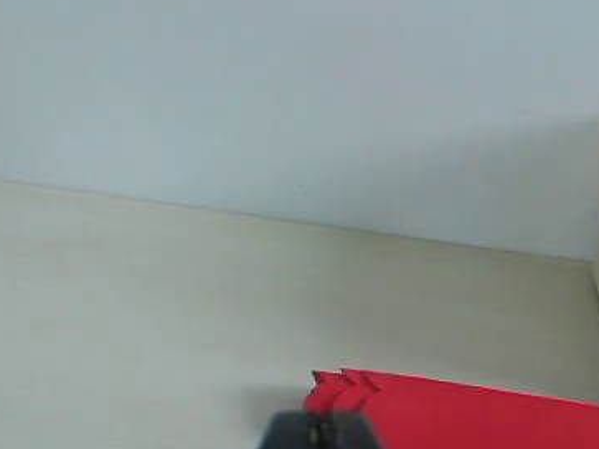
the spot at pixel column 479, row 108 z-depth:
0.655 m.
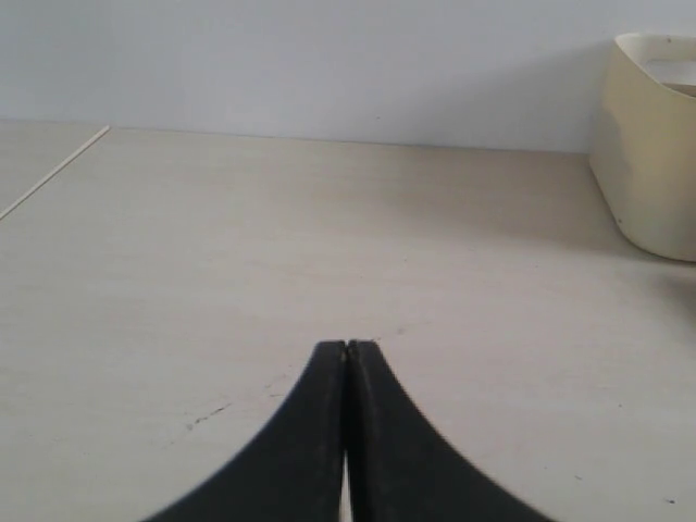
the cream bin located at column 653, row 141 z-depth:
0.457 m.
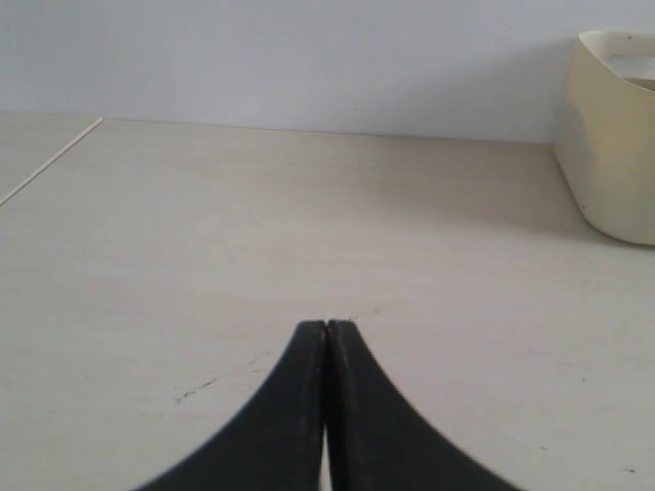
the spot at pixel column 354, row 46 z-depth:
0.625 m.
